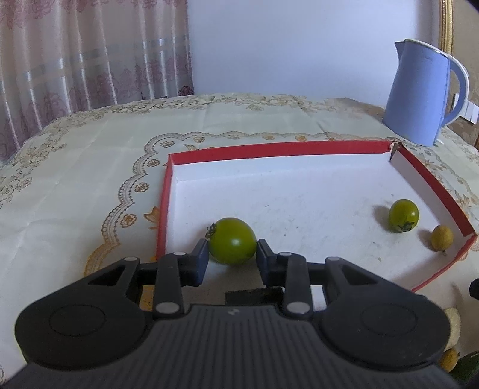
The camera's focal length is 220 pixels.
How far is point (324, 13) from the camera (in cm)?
69.2
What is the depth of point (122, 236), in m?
0.184
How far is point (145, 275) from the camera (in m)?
0.088
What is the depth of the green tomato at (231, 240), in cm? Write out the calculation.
Physical span ≈ 3.3 cm
Edges: (225, 217), (238, 264)
Apparent span = √((238 - 225)² + (264 - 217)²) = 49 px
Distance from the camera = focal length × physical span / apparent span = 220 × 3.3 / 49 = 14.8 cm
